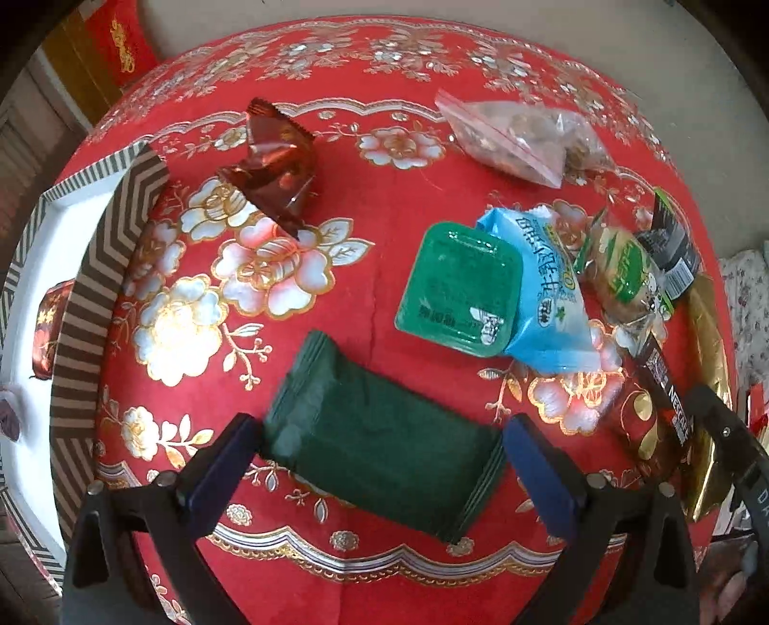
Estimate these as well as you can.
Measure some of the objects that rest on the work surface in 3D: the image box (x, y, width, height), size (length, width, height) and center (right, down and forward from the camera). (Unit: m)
blue snack packet: [476, 207, 125, 168]; [0.085, 0.049, 0.026]; [0.068, -0.015, 0.117] m

